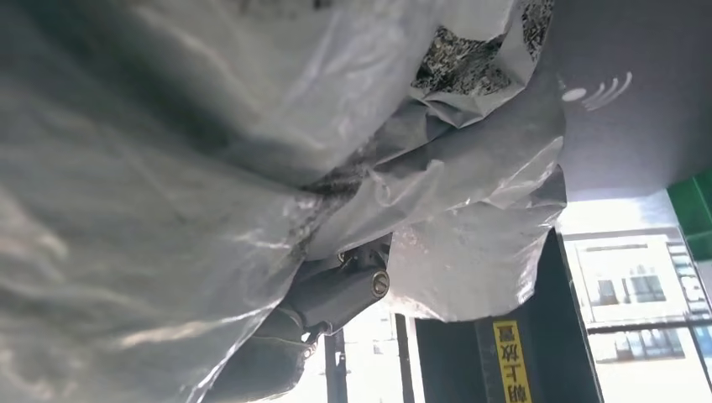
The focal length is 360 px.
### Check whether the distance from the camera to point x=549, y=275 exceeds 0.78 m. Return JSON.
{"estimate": false}

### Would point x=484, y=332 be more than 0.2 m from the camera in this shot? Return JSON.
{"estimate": true}

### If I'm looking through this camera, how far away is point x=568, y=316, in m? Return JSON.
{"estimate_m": 0.328}

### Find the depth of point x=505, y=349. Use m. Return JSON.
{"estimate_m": 0.316}

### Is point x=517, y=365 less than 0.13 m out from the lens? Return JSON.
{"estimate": false}

